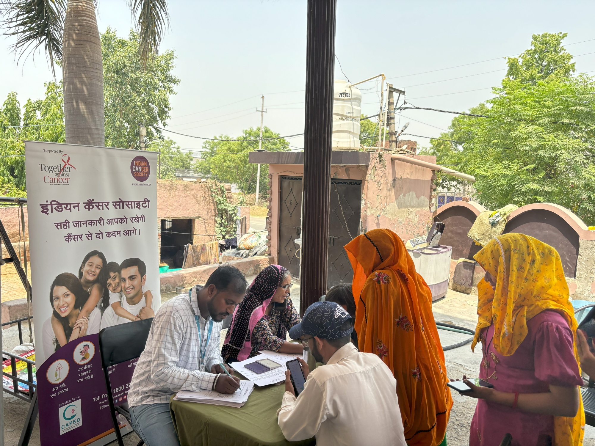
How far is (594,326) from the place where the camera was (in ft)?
7.45

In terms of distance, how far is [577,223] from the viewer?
21.9 feet

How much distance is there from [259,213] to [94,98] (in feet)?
95.3

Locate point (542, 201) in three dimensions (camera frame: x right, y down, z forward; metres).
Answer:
(6.65, -0.59, 10.41)

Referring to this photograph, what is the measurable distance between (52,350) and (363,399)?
2152 millimetres

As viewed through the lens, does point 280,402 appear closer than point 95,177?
Yes

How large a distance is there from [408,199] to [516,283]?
6.63 meters

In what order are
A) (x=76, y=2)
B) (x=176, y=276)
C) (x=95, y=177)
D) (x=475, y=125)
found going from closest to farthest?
1. (x=95, y=177)
2. (x=76, y=2)
3. (x=176, y=276)
4. (x=475, y=125)

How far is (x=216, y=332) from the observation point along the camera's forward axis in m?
2.52

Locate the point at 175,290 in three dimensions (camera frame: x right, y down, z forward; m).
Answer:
(-2.31, 1.28, 7.25)

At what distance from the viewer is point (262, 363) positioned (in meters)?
2.44

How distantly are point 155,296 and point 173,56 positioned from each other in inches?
773

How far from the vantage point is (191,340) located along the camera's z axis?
2.24 m

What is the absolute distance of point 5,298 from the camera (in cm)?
830

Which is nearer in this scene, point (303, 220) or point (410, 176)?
point (303, 220)

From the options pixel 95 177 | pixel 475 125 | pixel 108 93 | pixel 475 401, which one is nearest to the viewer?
pixel 95 177

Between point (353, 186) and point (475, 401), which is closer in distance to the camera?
point (475, 401)

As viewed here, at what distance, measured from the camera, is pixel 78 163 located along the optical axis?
264 centimetres

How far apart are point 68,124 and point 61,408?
10.6ft

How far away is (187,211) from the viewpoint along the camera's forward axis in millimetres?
12133

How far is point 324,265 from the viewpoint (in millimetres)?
2996

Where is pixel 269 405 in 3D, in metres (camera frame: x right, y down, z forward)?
(-0.15, 0.94, 1.96)

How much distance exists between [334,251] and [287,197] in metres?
1.71
